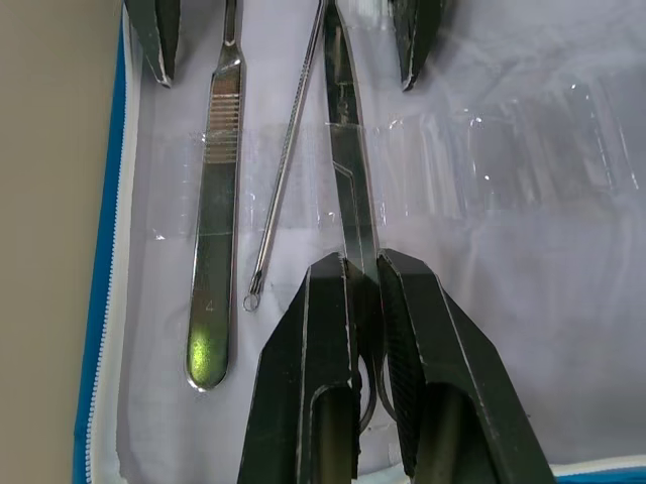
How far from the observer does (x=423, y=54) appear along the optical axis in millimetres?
117

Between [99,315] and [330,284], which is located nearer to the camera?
[330,284]

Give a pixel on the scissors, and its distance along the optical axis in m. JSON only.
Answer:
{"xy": [348, 182], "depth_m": 0.115}

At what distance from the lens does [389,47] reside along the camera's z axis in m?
0.126

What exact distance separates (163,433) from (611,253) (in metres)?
0.129

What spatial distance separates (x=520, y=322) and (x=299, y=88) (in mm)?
94

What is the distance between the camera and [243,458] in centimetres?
5.3

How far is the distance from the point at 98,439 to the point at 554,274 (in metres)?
0.124

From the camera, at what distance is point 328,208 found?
113 mm

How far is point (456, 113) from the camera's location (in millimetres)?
120

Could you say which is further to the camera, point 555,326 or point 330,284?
point 555,326

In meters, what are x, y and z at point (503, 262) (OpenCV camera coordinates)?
(0.049, 0.006, 0.107)

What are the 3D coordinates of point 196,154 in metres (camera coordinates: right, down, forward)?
(-0.038, -0.025, 0.118)

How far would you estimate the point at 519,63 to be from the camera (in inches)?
4.82

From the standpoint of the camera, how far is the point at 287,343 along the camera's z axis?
0.218 ft

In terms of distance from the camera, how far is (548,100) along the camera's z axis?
11.9cm

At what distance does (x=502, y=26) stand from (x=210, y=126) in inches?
3.85
